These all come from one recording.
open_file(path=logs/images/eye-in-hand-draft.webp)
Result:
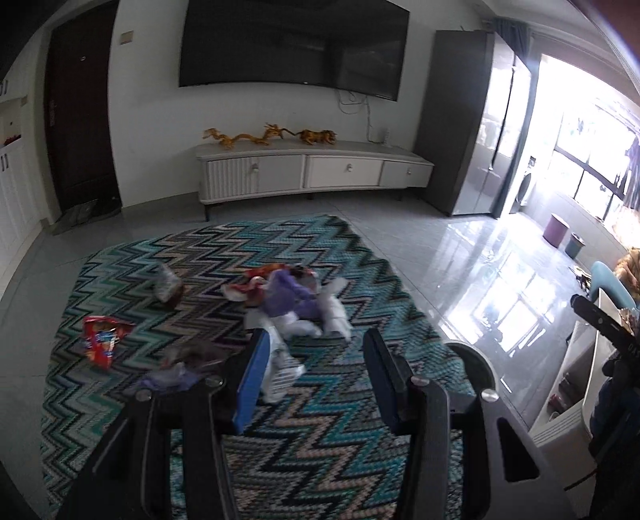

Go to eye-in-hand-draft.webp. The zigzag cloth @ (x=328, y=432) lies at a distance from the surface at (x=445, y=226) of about one hundred eighty-eight centimetres.
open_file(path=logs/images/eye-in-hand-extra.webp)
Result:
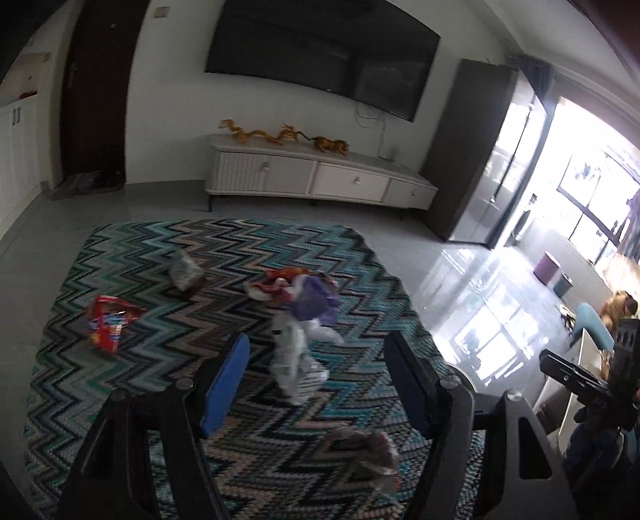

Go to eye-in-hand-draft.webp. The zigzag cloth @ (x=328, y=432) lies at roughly twenty-one centimetres from the camera.
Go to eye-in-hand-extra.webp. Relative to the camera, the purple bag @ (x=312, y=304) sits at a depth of twenty-six centimetres.
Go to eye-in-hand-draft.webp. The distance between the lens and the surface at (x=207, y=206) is one hundred thirty-five centimetres.
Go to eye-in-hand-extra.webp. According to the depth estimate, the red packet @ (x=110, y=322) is twenty centimetres from the camera.
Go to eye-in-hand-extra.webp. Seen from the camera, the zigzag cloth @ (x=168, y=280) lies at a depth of thirty-one centimetres.
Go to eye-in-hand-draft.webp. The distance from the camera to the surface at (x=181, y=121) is one hundred twelve centimetres.
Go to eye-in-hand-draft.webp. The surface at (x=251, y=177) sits one hundred thirty-one centimetres from the camera.
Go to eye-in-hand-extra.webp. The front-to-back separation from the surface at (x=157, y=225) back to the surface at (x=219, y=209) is ninety-six centimetres.
